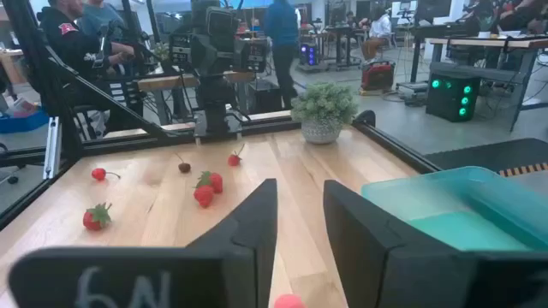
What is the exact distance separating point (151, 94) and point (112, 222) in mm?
1694

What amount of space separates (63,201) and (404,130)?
3313mm

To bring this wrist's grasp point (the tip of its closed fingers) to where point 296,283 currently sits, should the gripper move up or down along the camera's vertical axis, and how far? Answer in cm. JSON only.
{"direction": "down", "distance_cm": 12.7}

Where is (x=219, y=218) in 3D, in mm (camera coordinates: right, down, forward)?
(-82, 101, 427)

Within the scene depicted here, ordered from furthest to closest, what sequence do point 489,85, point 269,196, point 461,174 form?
point 489,85 → point 461,174 → point 269,196

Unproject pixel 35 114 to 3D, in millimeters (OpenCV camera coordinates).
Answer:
(-2170, -350, 2517)

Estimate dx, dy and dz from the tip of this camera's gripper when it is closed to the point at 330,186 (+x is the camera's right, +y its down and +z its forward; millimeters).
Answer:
(10, -6, -8)

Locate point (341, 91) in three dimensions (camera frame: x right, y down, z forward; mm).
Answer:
(148, -134, 608)

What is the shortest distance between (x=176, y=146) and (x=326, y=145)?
380 millimetres

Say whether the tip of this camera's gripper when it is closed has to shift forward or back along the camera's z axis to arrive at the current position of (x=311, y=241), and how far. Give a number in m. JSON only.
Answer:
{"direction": "forward", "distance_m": 0.258}

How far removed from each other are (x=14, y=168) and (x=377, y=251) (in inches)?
35.70

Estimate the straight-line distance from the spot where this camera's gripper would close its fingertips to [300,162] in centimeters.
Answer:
47.6

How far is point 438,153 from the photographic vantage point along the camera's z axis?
2.603 meters

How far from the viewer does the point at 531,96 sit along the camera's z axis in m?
3.300

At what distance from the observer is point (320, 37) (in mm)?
5187

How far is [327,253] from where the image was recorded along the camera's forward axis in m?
0.344

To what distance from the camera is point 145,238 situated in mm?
395

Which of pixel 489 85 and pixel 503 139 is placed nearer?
pixel 503 139

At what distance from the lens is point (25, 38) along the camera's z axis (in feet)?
1.813

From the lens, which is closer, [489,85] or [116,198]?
[116,198]

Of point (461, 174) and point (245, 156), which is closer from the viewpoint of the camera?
point (461, 174)

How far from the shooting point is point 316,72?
5436mm

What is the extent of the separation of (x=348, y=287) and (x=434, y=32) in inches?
185.42

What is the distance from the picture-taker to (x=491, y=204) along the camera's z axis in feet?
1.205

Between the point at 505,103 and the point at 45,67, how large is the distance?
13.673ft

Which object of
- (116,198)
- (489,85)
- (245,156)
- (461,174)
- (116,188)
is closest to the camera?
(461,174)

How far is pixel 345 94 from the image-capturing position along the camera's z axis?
0.605 metres
